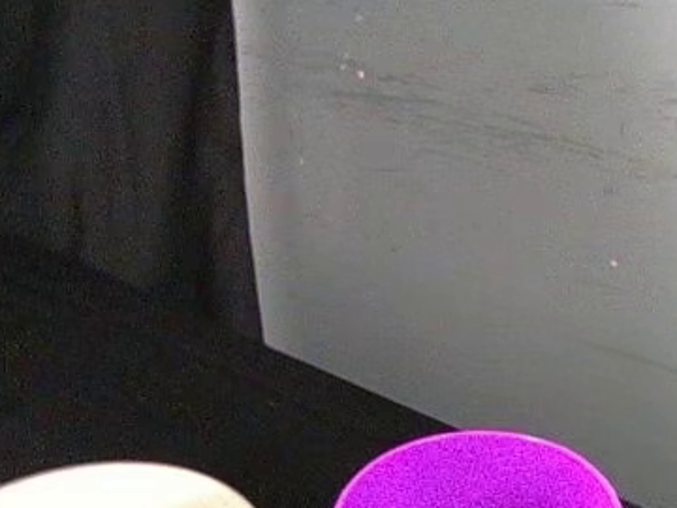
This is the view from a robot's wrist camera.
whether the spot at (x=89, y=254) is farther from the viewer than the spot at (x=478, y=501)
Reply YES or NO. YES
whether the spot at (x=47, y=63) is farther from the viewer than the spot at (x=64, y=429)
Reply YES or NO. YES
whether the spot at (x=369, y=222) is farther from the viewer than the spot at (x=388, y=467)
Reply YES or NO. YES
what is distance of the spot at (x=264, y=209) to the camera 39.9 in
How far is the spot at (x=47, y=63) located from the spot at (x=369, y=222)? 15.9 in
